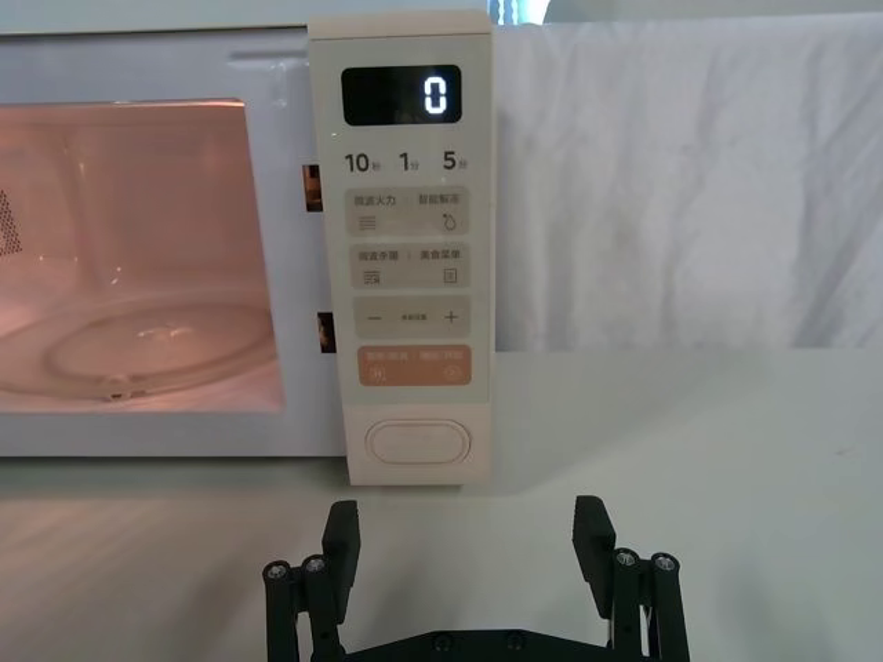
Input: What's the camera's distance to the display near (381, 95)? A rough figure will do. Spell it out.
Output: two hundred thirty-seven millimetres
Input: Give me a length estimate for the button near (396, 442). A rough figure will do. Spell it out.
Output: fifty-seven millimetres
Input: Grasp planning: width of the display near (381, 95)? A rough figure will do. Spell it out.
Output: twenty-three millimetres
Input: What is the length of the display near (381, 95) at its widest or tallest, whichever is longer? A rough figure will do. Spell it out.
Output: fifty-one millimetres
